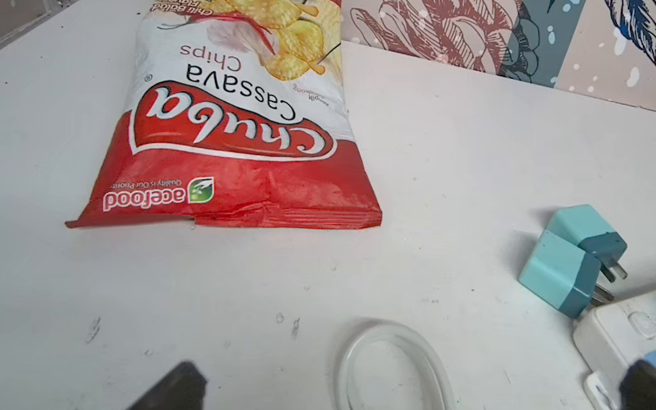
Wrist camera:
Operator: Depth reading at the point at (203, 148)? In m, please.
Robot: 0.288 metres
Operator: I want to know how far the point at (497, 118) is from the camera. In m, please.
Robot: 0.439 metres
Operator: Estimate how far from the lens the point at (279, 42) is. In m, please.
Robot: 0.364 metres
Operator: At what distance from the camera does the point at (32, 380) appear? In m, please.
Robot: 0.234 metres
Operator: If I'm looking through this camera, how far away is the point at (94, 125)? In m, please.
Robot: 0.354 metres
Operator: How far from the camera would you say the point at (472, 355) is? In m, please.
Robot: 0.256 metres
Operator: Distance of the point at (456, 96) from camera < 1 metre? Yes or no?
Robot: yes
Operator: What's the 3D distance the point at (203, 148) to the point at (32, 380)? In m, please.
Robot: 0.131 metres
